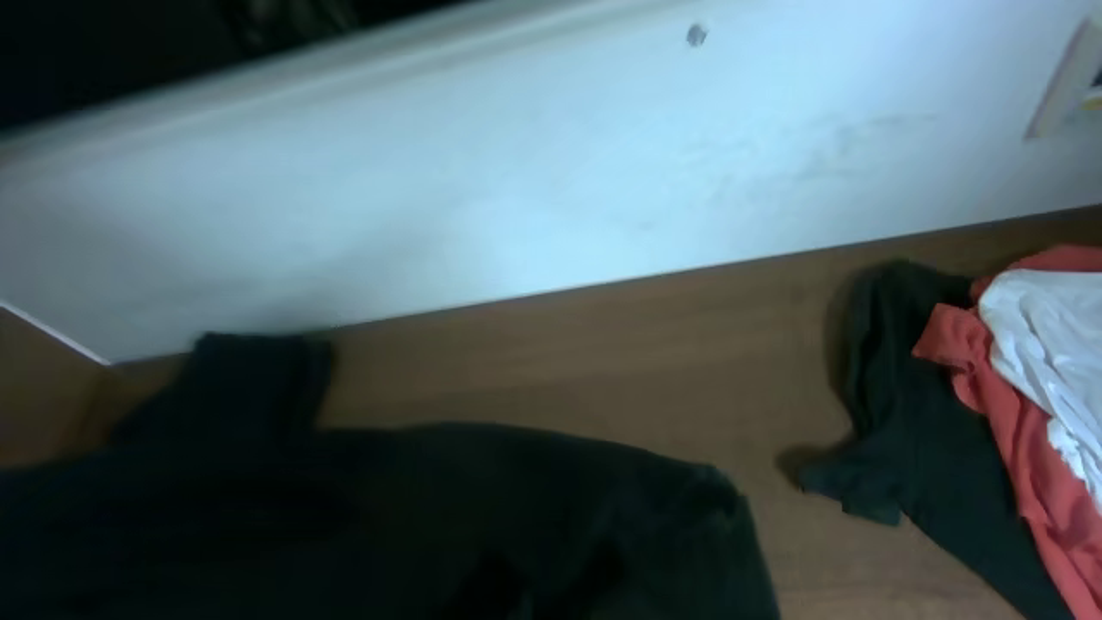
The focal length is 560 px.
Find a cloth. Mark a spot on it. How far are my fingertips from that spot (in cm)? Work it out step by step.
Where the fingertips would meet: pixel (544, 513), depth ≈ 9.5 cm
Cloth: pixel (920, 464), depth ≈ 54.9 cm
Ahead = object depth − fingertip depth = 54.9 − 9.5 = 45.4 cm
Right of the fingertips ≈ 37.1 cm
Down from the fingertips ≈ 12.0 cm
Total distance = √(ahead² + right² + down²) = √(45.4² + 37.1² + 12.0²) = 59.8 cm
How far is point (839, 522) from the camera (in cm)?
54.5
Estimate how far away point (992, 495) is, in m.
0.518
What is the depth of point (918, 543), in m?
0.517
